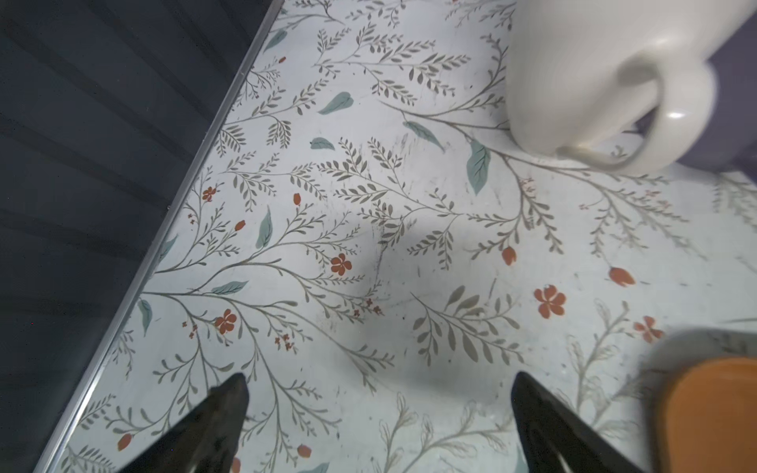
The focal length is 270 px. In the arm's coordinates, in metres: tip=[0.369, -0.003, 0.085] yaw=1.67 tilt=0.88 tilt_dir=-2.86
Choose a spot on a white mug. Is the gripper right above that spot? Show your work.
White mug: pixel (603, 60)
Where the gripper would land: (400, 376)
Gap right in the picture ≈ 0.094 m
Gap up in the picture ≈ 0.109 m
Picture right, in the arm's axes = (cos(yaw), sin(yaw)) = (cos(1.67), sin(1.67)) = (-0.099, 0.995)
Picture up, in the arm's axes = (-sin(yaw), cos(yaw)) = (-0.995, -0.099)
Move = gap right × picture right + gap up × picture up = 0.094 × (-0.099, 0.995) + 0.109 × (-0.995, -0.099) = (-0.118, 0.083) m
New position = tip + move = (0.369, -0.003) + (-0.118, 0.083) = (0.251, 0.080) m
Distance to move = √((-0.118)² + 0.083²) = 0.144 m
Lined up (within 0.02 m)? 0.144 ≥ 0.02, so no
